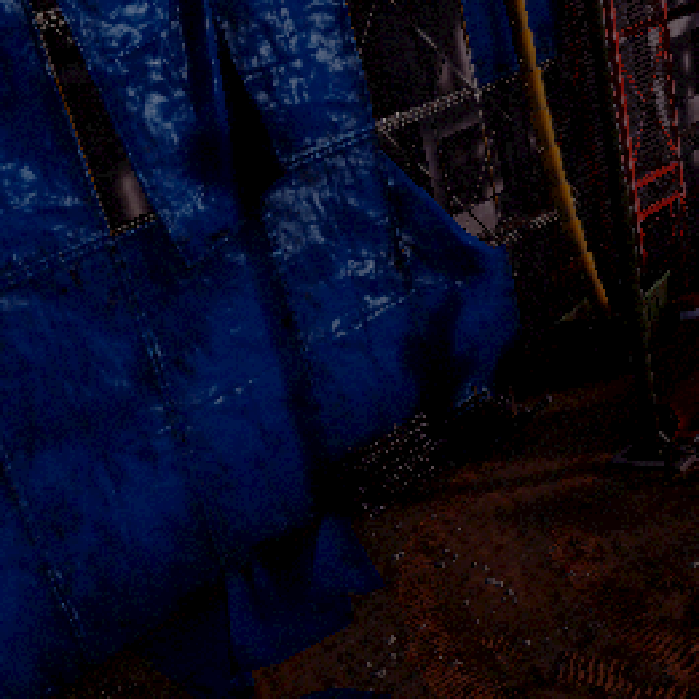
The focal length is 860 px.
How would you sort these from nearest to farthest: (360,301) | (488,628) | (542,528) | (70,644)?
(488,628), (70,644), (542,528), (360,301)

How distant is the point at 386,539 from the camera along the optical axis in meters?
19.4

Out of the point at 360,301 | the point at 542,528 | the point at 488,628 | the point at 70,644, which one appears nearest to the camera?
the point at 488,628

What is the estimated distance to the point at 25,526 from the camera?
1577 cm

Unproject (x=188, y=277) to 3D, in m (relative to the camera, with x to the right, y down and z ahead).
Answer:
(-3.49, -1.49, 18.82)

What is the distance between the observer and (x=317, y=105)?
2155cm

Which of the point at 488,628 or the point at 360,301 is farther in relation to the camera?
the point at 360,301

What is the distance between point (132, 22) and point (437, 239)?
31.6ft

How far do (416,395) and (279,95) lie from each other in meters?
8.23

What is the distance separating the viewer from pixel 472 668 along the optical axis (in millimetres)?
14160

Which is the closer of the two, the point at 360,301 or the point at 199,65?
the point at 199,65

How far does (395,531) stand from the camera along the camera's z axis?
19.7 m

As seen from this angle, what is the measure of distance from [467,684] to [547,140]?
16.9 meters

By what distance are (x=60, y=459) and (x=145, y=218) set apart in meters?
5.31

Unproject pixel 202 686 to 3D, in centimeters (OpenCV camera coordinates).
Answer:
(-266, 629, 1509)

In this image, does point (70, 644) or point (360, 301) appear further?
point (360, 301)

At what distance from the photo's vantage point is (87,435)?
16.9 m

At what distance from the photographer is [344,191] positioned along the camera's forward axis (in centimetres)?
2215

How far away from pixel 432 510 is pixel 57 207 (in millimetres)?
10523

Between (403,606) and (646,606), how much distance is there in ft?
13.5

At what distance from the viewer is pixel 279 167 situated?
19.8 m

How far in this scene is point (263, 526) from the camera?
20.1 m

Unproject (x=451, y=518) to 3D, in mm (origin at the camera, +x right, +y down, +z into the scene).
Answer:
(2201, 3831, 19678)
